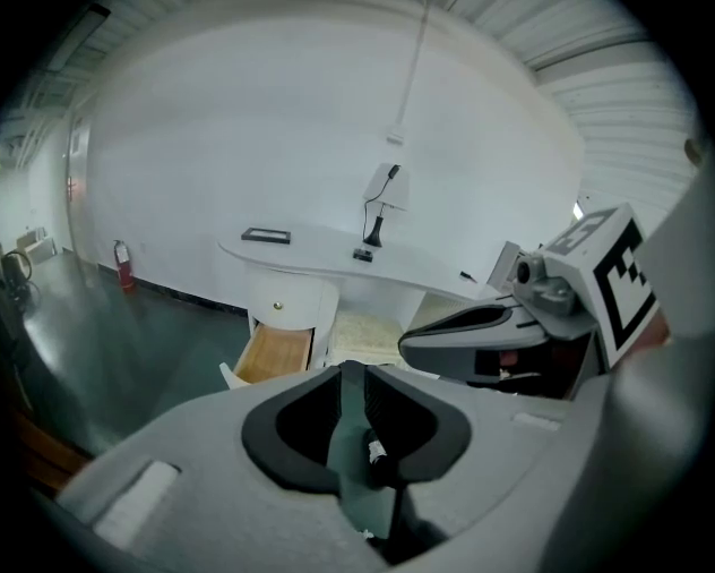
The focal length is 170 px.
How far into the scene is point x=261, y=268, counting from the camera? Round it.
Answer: 46 cm
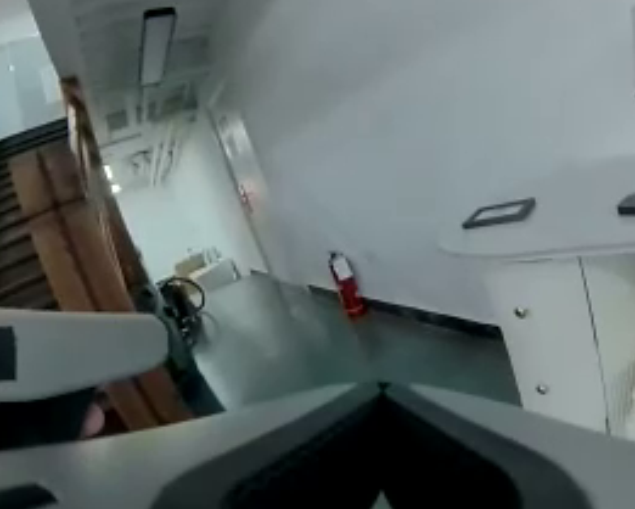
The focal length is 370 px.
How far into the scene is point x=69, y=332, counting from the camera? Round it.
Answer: 12 cm
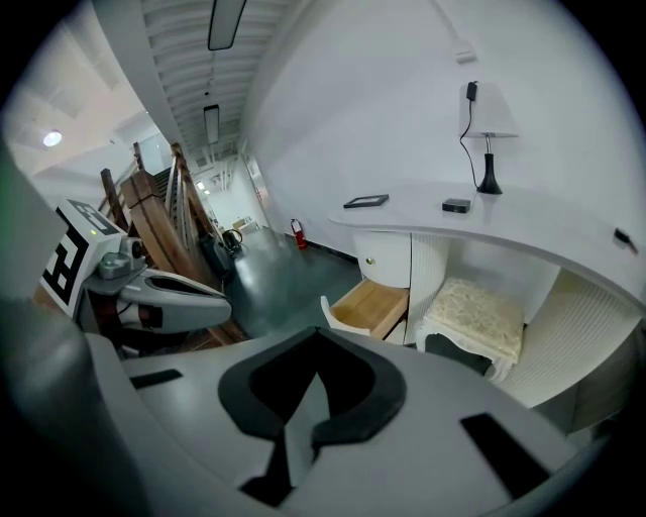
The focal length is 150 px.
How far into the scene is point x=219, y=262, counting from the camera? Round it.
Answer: 184 cm
